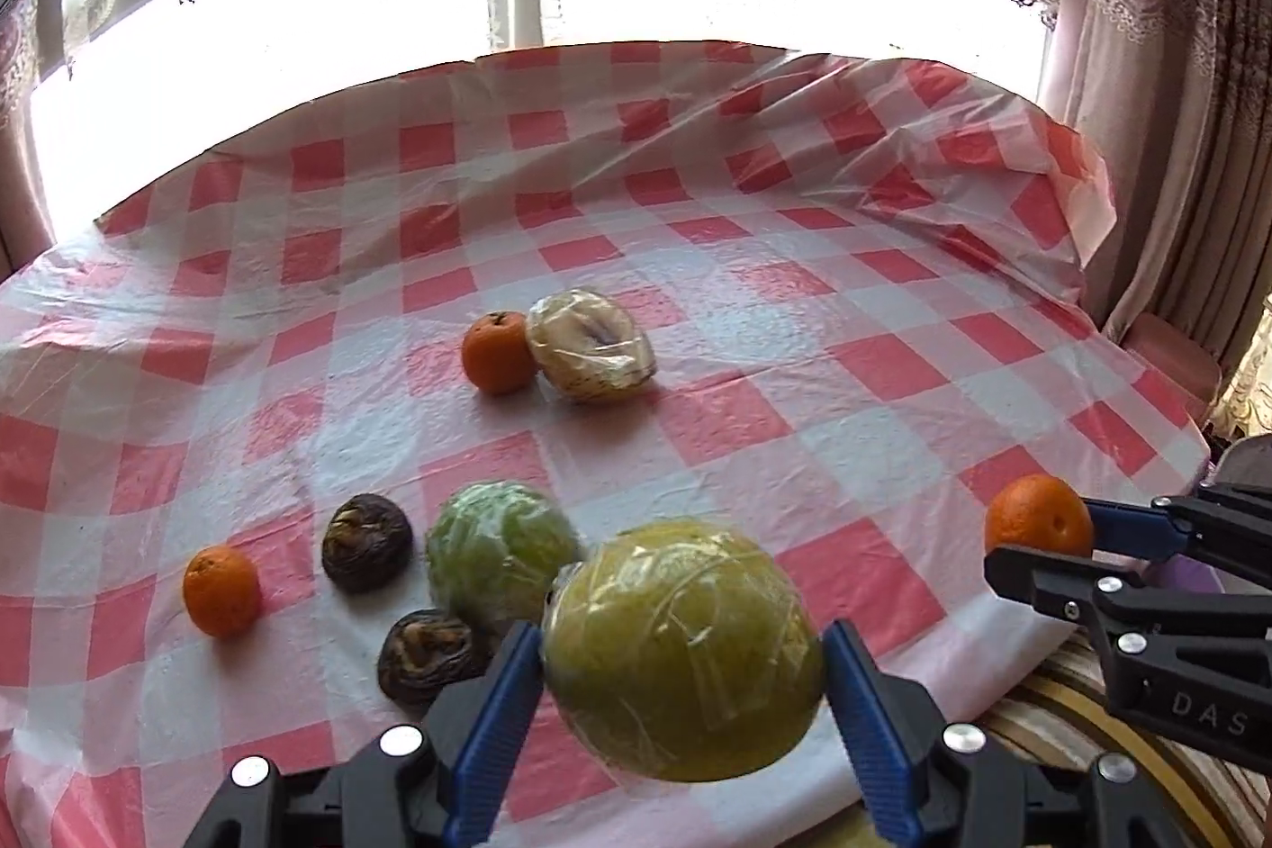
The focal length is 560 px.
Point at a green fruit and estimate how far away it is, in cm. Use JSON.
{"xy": [680, 646], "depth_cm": 9.6}
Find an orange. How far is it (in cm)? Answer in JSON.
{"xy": [220, 581], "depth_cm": 16.1}
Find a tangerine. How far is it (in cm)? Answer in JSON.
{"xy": [500, 362], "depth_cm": 25.7}
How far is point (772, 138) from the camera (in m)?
0.50
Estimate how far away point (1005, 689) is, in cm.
17.1
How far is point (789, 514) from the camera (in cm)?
22.5
